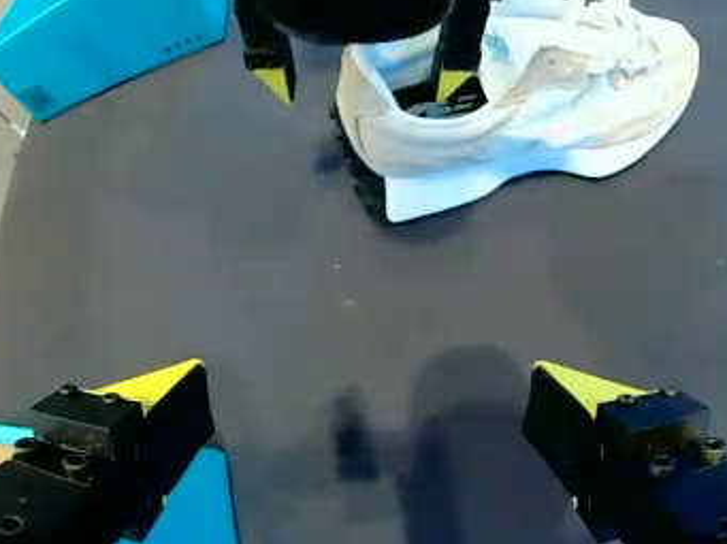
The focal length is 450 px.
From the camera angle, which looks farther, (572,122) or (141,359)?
(141,359)

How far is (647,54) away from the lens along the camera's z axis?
0.749ft

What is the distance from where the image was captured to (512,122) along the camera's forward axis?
232 millimetres

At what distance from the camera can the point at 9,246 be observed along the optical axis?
0.410 m

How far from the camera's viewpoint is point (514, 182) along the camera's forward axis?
30.3cm

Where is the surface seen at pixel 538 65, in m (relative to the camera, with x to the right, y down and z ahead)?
(0.093, -0.107, 0.208)

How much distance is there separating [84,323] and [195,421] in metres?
0.322

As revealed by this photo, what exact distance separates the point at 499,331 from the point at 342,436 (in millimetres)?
117

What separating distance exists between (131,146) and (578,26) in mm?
419

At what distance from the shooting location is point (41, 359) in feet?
1.126

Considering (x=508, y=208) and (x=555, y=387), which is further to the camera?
(x=508, y=208)

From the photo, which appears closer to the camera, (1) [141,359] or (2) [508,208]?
(2) [508,208]

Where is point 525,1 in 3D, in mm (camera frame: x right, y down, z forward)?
(104, -167, 234)

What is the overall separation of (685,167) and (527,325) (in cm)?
17.8

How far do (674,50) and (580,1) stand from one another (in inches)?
3.24

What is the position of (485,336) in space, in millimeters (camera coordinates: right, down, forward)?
(75, 41, 273)

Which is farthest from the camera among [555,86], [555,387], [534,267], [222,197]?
[222,197]

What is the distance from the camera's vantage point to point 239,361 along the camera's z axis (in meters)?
0.303

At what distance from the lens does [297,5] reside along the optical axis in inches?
4.25

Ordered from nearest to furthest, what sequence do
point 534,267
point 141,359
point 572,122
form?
point 572,122, point 534,267, point 141,359

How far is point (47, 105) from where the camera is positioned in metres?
0.453

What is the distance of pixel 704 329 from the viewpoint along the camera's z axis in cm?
23.5

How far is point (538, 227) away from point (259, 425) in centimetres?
22.9
